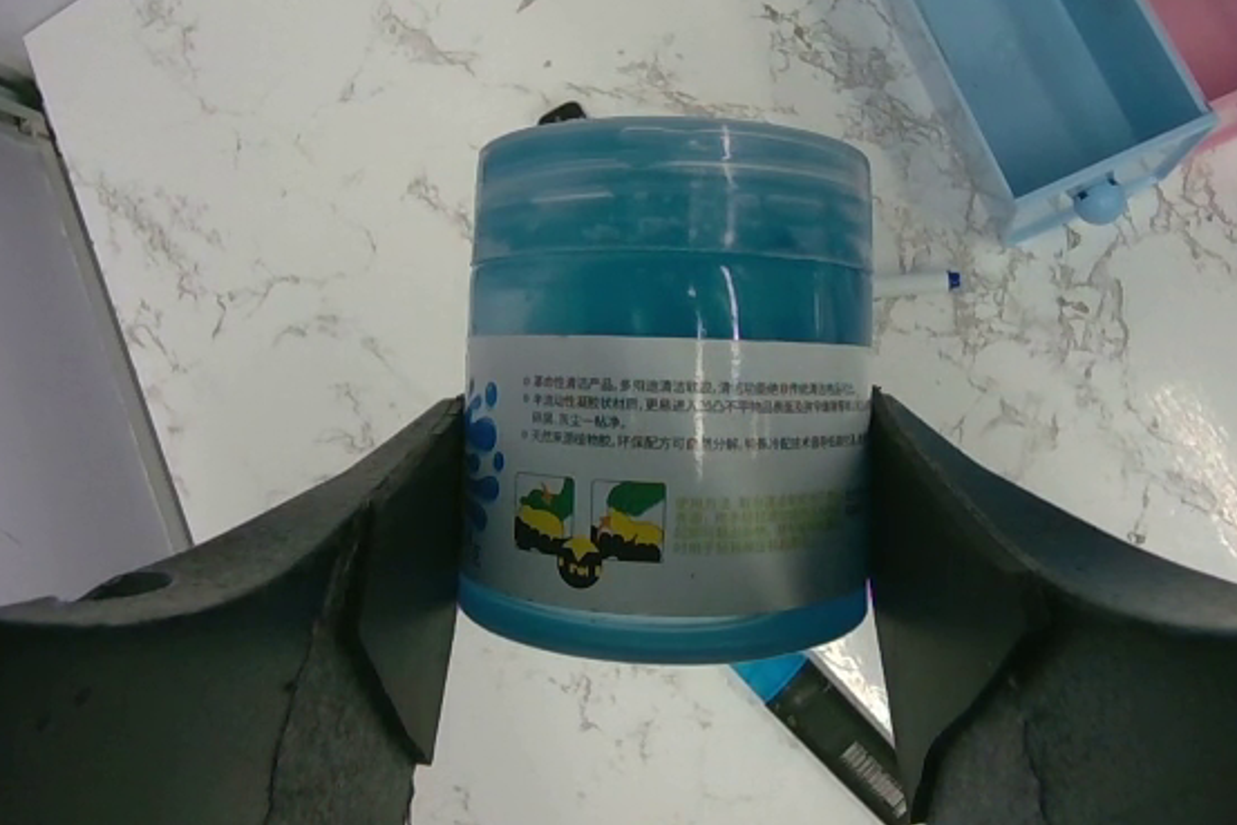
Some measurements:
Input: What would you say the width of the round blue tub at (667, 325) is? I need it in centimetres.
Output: 5.8 centimetres
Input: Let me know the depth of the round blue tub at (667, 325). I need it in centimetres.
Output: 11.1 centimetres
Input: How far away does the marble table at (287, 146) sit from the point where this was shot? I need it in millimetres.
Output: 483 millimetres
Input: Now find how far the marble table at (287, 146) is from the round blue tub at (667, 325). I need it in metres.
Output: 0.439 metres
